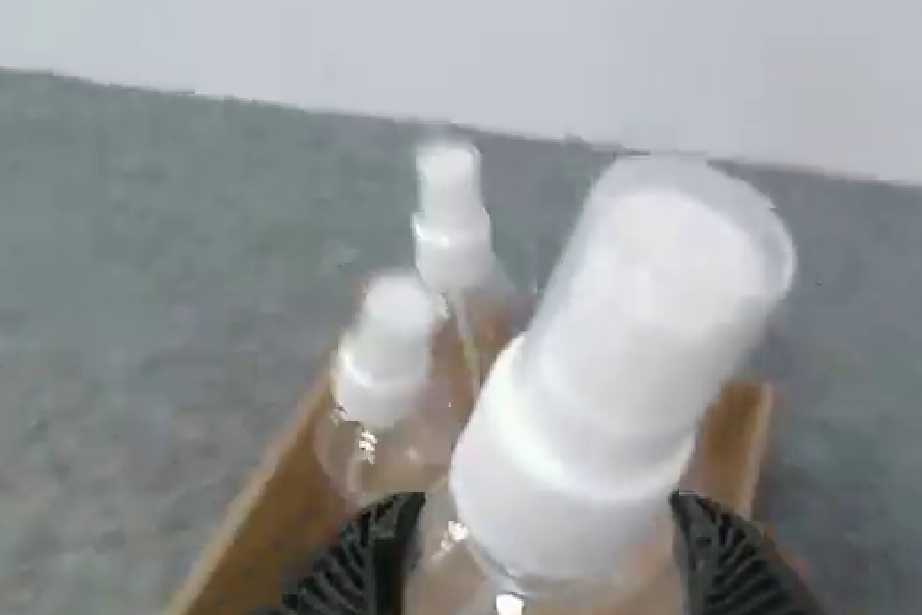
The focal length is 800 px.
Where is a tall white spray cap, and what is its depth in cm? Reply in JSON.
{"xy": [381, 368], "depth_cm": 21.4}
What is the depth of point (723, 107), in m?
0.48
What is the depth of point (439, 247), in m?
0.26
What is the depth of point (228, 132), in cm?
48.1
